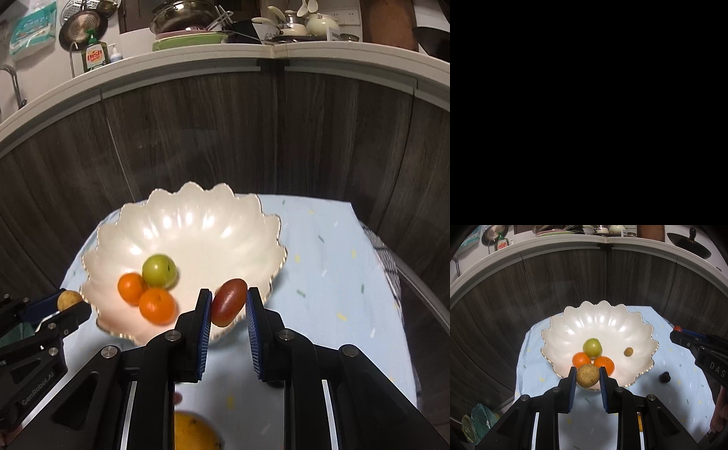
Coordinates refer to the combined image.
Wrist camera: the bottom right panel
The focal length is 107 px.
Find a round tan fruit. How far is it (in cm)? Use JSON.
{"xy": [587, 375], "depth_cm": 10.3}
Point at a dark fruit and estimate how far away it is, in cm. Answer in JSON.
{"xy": [664, 377], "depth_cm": 19.7}
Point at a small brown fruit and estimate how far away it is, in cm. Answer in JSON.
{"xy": [628, 352], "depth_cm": 25.3}
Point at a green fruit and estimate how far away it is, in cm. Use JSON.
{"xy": [592, 347], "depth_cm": 23.6}
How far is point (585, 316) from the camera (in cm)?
33.6
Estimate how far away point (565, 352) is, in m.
0.275
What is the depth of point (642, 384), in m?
0.214
